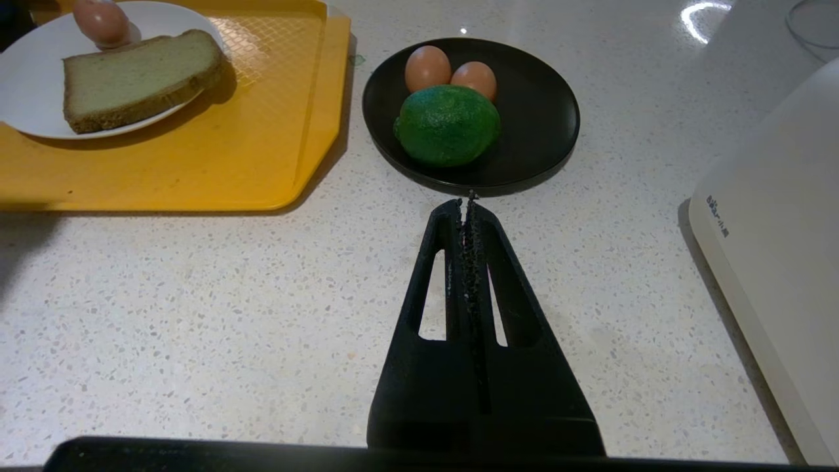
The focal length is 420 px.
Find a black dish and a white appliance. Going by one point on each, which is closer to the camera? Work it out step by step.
Black dish: pixel (544, 111), depth ≈ 40.1 cm
White appliance: pixel (773, 229), depth ≈ 26.1 cm
Compare the depths: 26.1 < 40.1
Closer to the camera: white appliance
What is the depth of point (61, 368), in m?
0.270
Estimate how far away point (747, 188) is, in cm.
28.0
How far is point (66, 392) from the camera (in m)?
0.262
